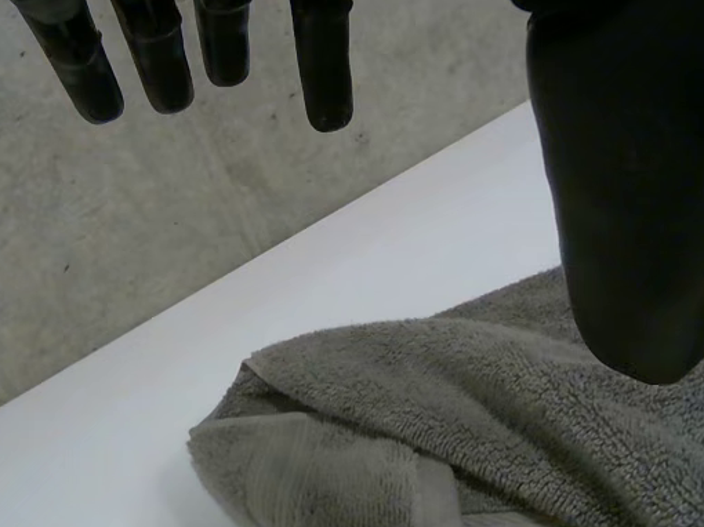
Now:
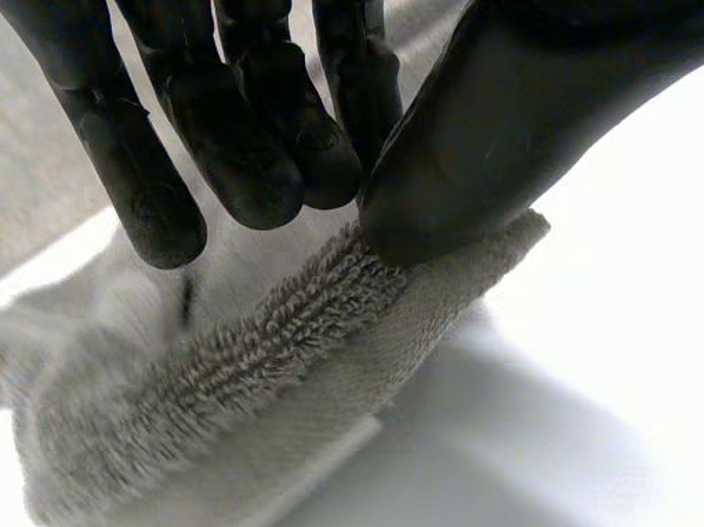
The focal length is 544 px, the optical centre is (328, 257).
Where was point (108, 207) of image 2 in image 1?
[207, 286]
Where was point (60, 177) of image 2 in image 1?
[169, 254]
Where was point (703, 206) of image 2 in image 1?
out of view
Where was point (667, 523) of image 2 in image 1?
out of view
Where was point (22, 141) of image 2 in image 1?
[143, 219]
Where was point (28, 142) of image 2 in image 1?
[147, 221]
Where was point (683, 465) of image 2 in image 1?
out of view
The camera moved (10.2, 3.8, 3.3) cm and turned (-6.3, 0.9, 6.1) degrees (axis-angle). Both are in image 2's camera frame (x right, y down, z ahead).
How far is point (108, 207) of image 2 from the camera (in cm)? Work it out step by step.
In image 1: (207, 286)
Lens distortion: small
Without the rotation = (207, 286) rotated by (6.3, -0.9, -6.1) degrees = (199, 239)
Disparity in x = 199 - 108 = 91 px
Pixels from centre = 199 - 328 = -129 px
Depth = (focal length * move right - pixels from centre * move ahead) / disparity = (544 * 10.2 - (-129) * 3.3) / 91 = (5548.8 - (-425.7)) / 91 = 5974.5 / 91 = 65.7 cm
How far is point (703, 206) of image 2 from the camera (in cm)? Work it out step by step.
In image 1: out of view, so can't triangulate
Depth by eye ~ 30.6 cm
